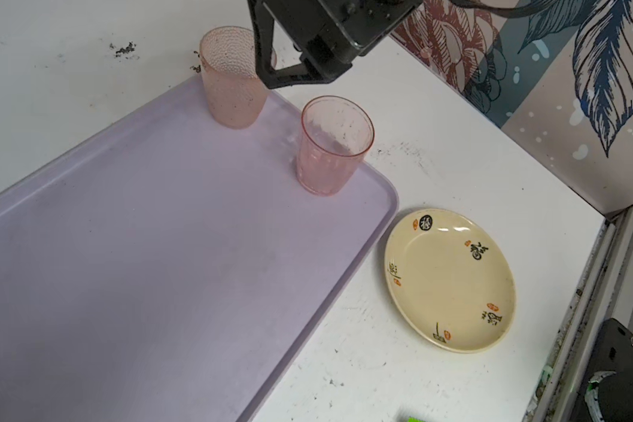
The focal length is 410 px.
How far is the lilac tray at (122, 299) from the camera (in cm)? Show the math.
True span ≈ 27.1 cm
Opposite edges: (13, 187), (271, 389)
Span in the image = √((271 - 13)² + (389 - 187)²) = 328 px
Depth = focal length · true span / span in the image = 410 · 27.1 / 328 = 33.9 cm
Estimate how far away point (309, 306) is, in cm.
37.8
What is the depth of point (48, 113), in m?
0.398
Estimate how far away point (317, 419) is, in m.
0.335
